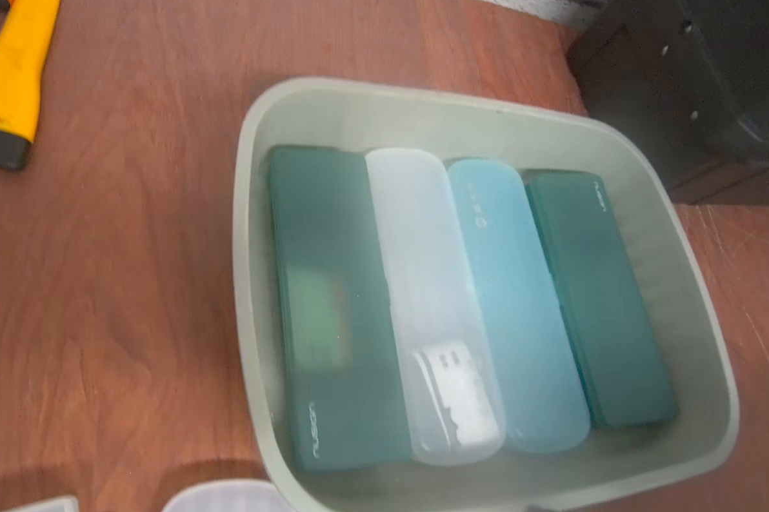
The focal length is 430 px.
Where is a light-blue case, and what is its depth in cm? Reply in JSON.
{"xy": [532, 355], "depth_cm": 31.6}
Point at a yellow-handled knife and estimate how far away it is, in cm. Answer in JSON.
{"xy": [3, 116], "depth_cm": 26.3}
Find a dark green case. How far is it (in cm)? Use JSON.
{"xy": [622, 369], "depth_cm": 32.4}
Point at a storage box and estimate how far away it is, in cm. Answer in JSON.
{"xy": [480, 121], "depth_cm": 33.1}
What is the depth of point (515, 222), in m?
0.349
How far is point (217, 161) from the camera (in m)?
0.316
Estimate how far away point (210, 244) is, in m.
0.294
